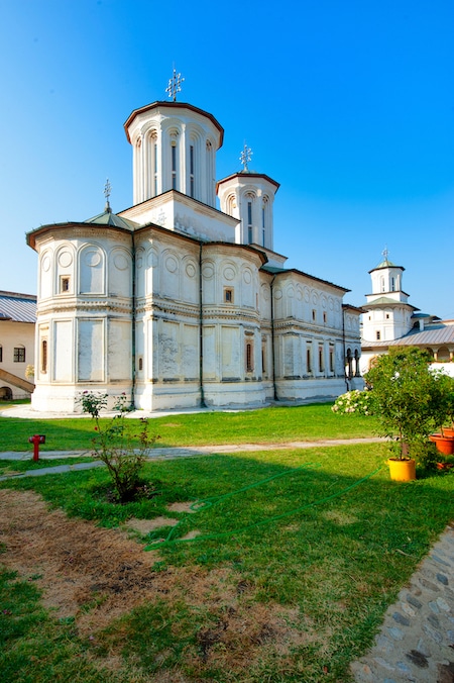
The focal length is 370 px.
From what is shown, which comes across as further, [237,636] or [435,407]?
[435,407]

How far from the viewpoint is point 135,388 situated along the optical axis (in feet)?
55.3

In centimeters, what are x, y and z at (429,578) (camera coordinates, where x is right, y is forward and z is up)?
(185, 340, -216)

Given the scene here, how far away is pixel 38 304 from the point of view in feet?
57.9

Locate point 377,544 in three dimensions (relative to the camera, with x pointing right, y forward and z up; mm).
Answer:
(1561, 3859, -2094)

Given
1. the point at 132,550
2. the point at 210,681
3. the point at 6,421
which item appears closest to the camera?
the point at 210,681

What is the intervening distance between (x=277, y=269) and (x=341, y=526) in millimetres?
23665

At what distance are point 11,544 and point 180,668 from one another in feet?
8.53

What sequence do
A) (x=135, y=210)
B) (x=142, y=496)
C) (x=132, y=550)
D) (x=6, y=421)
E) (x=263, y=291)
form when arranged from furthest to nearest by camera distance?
(x=263, y=291) → (x=135, y=210) → (x=6, y=421) → (x=142, y=496) → (x=132, y=550)

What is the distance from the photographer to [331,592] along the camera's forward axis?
3.09 m

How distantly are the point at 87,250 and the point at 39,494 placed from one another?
43.7ft

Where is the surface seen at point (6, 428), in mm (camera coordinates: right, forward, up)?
(-7169, 12125, -2838)

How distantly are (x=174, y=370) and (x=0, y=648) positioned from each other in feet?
48.9

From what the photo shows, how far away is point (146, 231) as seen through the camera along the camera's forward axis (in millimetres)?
16906

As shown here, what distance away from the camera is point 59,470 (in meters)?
6.93

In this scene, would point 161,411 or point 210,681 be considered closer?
point 210,681

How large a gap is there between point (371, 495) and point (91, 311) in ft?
46.6

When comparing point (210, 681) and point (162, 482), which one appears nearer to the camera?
point (210, 681)

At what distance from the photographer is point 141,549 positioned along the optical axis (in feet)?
12.6

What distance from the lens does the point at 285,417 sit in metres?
14.9

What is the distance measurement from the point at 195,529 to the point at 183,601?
4.11 feet

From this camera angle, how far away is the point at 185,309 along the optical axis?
18.2 m

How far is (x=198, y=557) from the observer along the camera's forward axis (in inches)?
143
